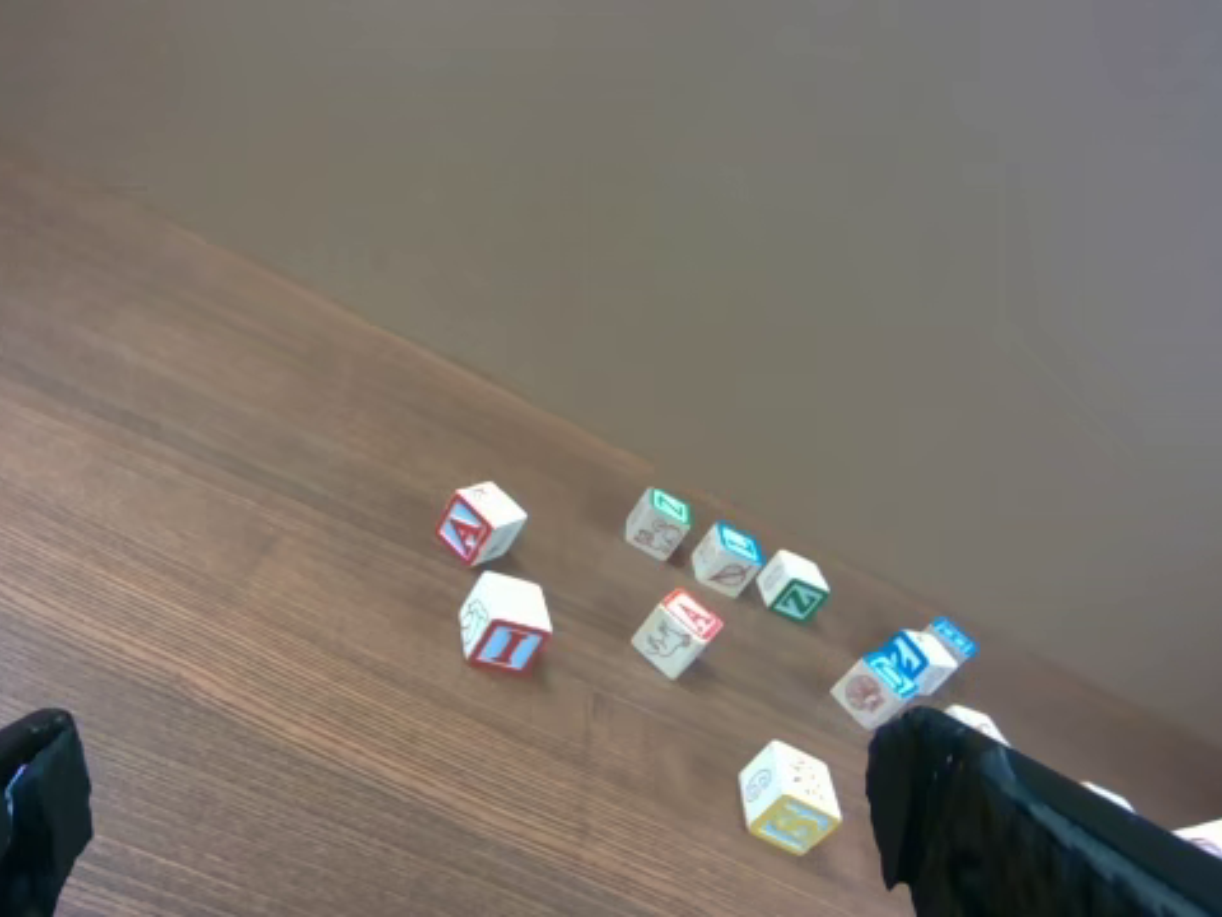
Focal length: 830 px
range the red-numbered cube at pixel (482, 520) to the cream cube at pixel (787, 793) ... 0.18 metres.
the red-numbered cube at pixel (482, 520) z distance from camera ... 0.41 metres.
the red-numbered cube at pixel (482, 520) real width ... 0.04 metres.
the green-faced cube at pixel (793, 587) depth value ... 0.53 metres.
the cream cube at pixel (787, 793) distance from lens ... 0.34 metres.
